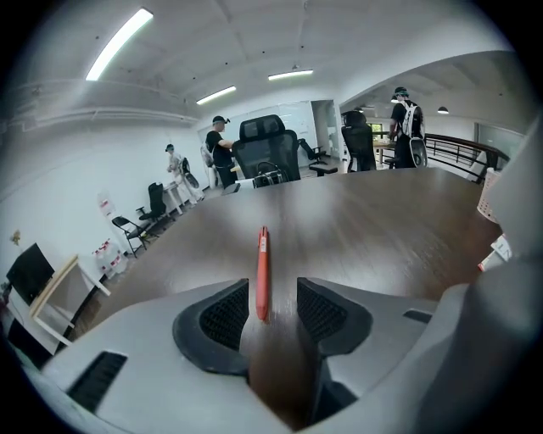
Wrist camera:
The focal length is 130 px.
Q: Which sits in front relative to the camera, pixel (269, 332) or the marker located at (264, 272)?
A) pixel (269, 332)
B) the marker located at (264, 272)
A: A)
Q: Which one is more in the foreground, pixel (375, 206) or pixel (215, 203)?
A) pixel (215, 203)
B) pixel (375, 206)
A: B)
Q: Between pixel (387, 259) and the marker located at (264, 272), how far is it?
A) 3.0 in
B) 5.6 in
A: B)
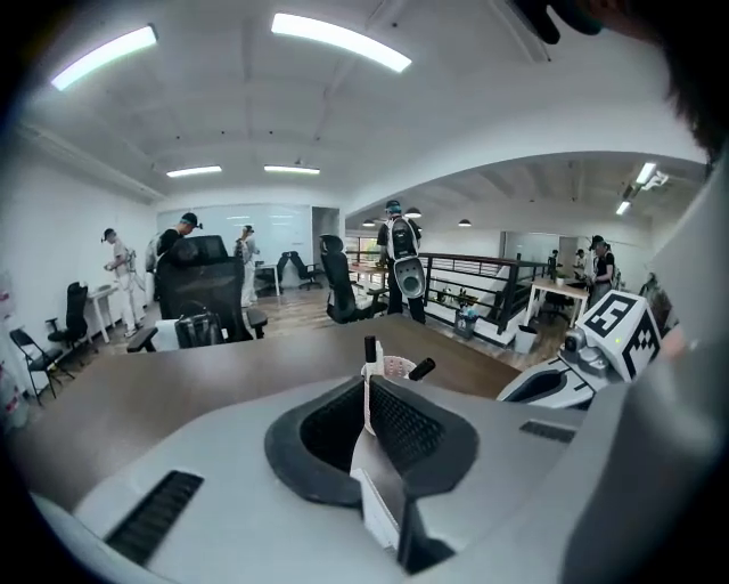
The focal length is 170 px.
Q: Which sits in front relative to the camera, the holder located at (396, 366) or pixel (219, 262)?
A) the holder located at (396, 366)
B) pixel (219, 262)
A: A)
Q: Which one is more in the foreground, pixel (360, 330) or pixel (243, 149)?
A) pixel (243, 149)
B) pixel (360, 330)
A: B)
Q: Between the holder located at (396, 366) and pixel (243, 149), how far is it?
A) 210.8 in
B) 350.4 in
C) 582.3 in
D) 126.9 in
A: A)
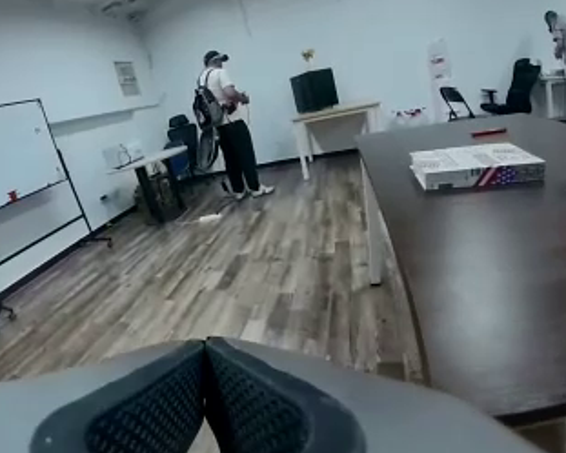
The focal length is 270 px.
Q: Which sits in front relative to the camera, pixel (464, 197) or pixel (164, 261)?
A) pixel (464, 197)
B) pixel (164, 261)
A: A)
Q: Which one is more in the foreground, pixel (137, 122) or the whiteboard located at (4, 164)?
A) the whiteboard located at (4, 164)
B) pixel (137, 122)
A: A)
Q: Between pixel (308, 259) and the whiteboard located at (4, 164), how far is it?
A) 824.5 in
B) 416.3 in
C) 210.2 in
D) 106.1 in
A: D)
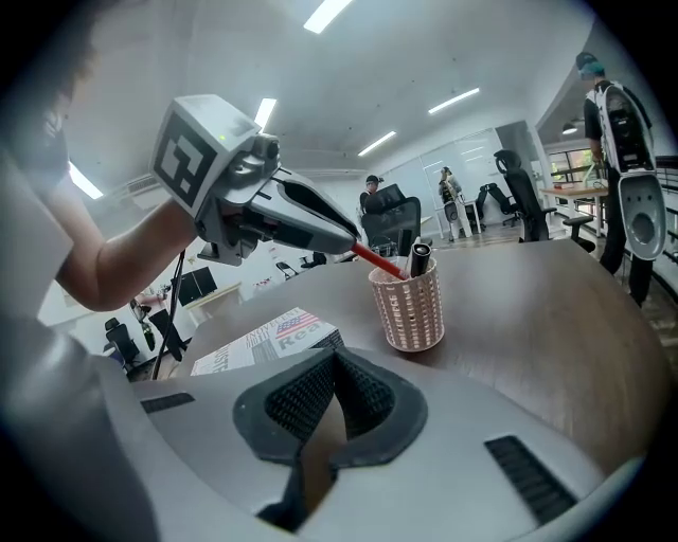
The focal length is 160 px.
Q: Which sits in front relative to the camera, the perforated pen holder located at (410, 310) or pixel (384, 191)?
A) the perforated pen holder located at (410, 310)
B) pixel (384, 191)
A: A)
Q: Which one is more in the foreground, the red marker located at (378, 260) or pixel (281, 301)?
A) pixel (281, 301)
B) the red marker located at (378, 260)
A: B)
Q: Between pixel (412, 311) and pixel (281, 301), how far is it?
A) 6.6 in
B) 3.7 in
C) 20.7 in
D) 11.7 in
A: C)
